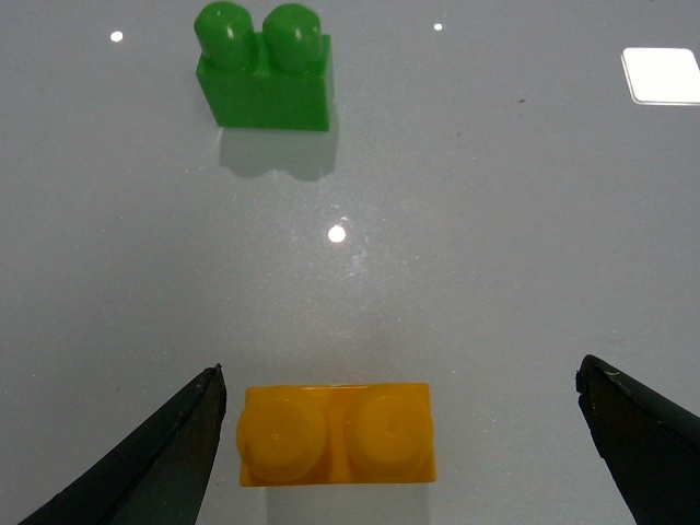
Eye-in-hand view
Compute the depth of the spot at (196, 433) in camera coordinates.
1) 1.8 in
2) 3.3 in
2) 3.3 in
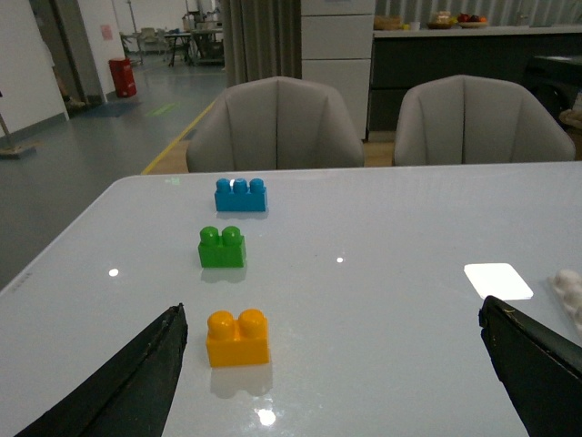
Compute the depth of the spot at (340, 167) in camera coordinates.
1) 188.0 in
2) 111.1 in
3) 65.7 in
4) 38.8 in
4) 38.8 in
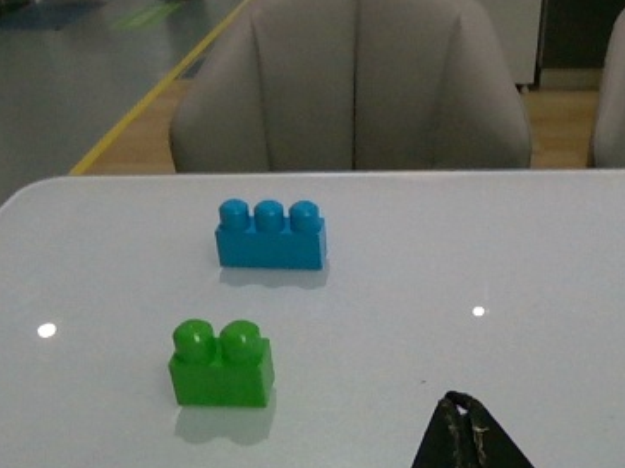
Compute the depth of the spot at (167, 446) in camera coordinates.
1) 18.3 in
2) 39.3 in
1) 18.3 in
